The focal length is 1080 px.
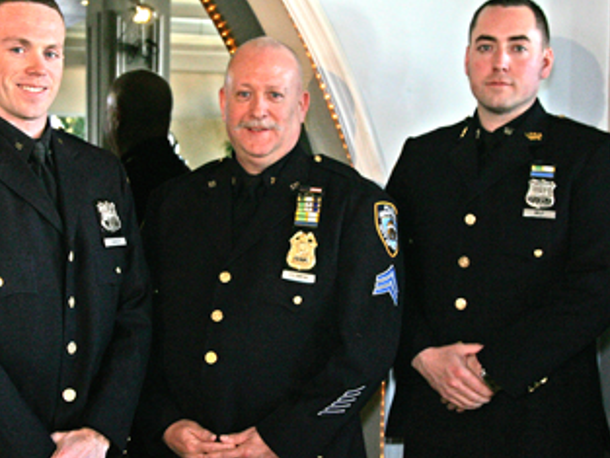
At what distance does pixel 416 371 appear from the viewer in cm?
249

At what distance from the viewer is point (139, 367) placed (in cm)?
219

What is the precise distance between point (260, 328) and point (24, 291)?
493 millimetres

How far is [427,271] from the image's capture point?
2513 mm

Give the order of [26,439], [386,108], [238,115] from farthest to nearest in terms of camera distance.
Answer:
[386,108]
[238,115]
[26,439]

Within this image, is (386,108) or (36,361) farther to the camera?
(386,108)

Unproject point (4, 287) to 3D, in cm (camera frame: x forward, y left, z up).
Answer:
(206, 58, -11)

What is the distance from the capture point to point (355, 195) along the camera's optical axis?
2.35 metres

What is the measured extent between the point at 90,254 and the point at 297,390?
513 millimetres

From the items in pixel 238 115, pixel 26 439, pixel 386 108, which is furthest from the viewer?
pixel 386 108

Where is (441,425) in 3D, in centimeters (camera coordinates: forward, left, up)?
(245, -31, -45)

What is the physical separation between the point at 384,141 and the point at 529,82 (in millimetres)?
593

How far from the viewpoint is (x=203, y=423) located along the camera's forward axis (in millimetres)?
2267

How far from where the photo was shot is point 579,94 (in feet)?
10.3

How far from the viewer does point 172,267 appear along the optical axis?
7.76 feet

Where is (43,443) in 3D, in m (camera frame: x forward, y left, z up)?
(2.01, 0.49, -0.41)

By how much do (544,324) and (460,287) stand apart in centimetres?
21

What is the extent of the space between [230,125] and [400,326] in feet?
1.88

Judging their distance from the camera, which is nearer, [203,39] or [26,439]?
[26,439]

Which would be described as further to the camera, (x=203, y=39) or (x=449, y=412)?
(x=203, y=39)

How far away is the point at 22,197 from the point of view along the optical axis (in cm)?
212

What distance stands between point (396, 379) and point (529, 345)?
0.38 meters

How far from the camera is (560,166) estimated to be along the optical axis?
8.05 ft
